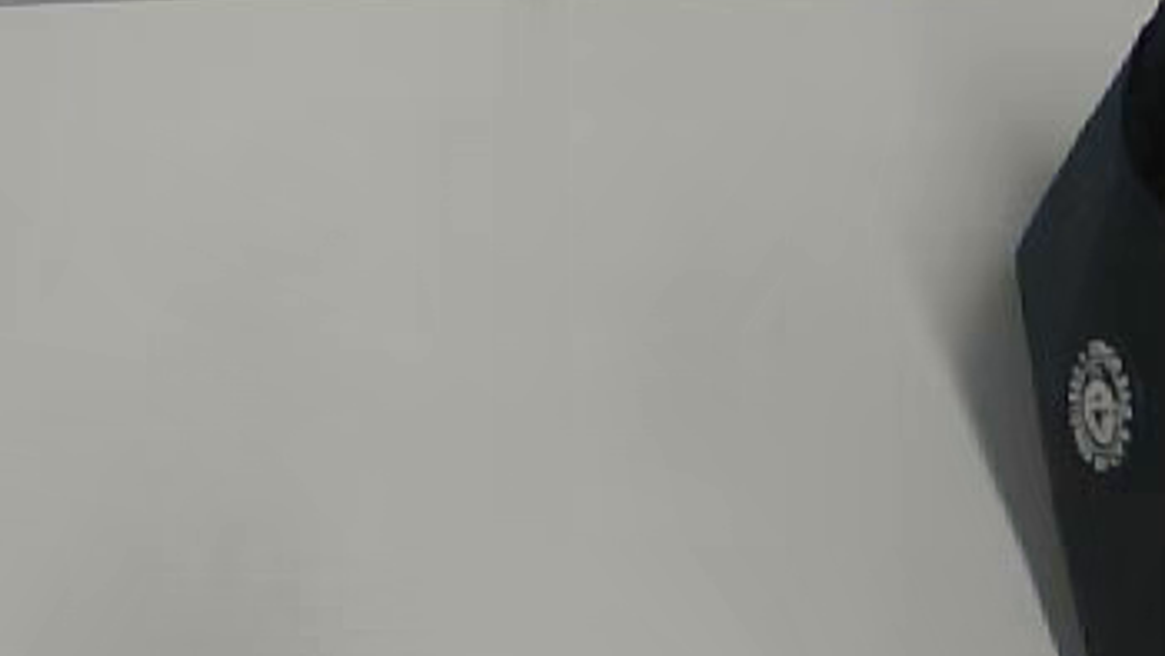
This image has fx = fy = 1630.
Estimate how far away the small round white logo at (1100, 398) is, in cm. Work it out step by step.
Actual size ≈ 3.3 cm
Opposite edges: (1100, 341), (1100, 471)
Apparent size = 471 - 341 = 130 px
Depth = focal length × actual size / apparent size = 1630 × 3.3 / 130 = 41.4 cm
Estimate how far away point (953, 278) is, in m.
0.551
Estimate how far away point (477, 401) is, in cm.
49.8
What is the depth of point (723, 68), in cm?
65.0
